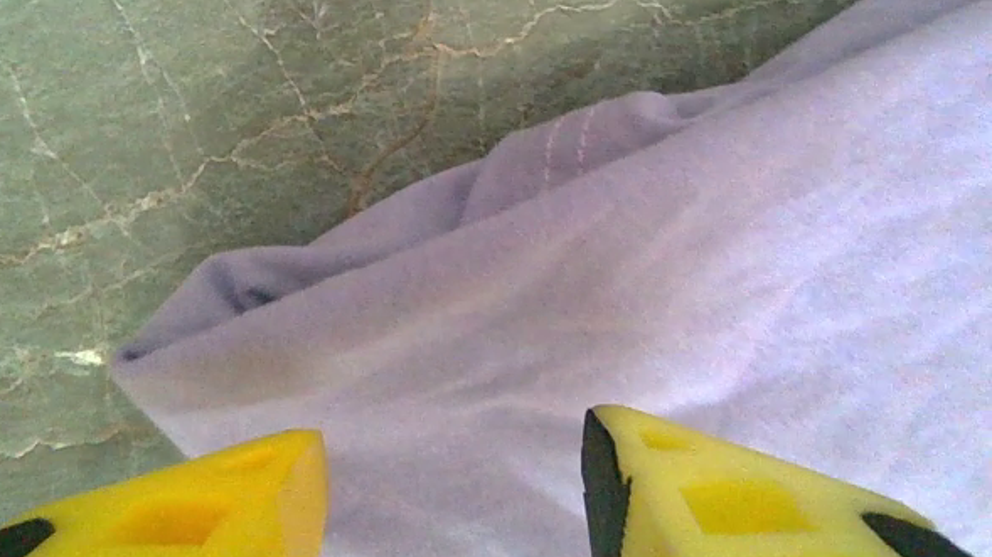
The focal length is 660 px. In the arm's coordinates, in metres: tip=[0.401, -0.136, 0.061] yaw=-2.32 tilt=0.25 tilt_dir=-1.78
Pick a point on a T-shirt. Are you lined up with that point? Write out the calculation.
T-shirt: at (672, 297)
Spot straight below the gripper: (425, 353)
Offset right in the image ≈ 0.046 m
Offset up in the image ≈ 0.007 m
Image right, in the arm's axes = (cos(yaw), sin(yaw)) = (cos(-2.32), sin(-2.32)) = (-0.681, -0.732)
Image up, in the arm's axes = (-sin(yaw), cos(yaw)) = (0.732, -0.681)
Move = offset right × image right + offset up × image up = 0.046 × (-0.681, -0.732) + 0.007 × (0.732, -0.681) = (-0.026, -0.038) m
Target = tip + move = (0.401, -0.136) + (-0.026, -0.038) = (0.375, -0.174) m
Distance to move = √((-0.026)² + (-0.038)²) = 0.046 m
Lined up (within 0.02 m)? 0.046 ≥ 0.02, so no
